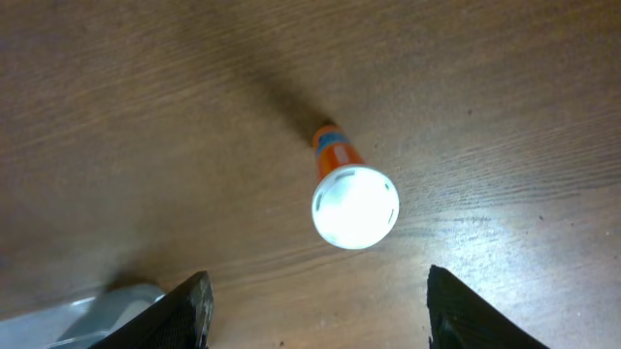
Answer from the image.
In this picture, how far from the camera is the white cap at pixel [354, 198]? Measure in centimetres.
That's 12.2 cm.

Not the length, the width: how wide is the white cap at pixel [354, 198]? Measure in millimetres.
roughly 34 mm

